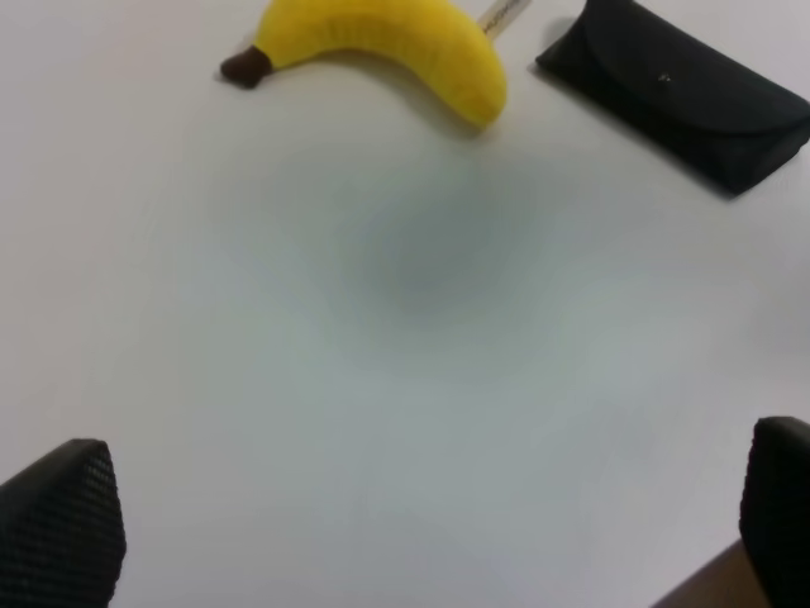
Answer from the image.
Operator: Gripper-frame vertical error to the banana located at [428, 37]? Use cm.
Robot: up by 3.3 cm
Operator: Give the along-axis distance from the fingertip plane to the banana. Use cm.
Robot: about 41.1 cm
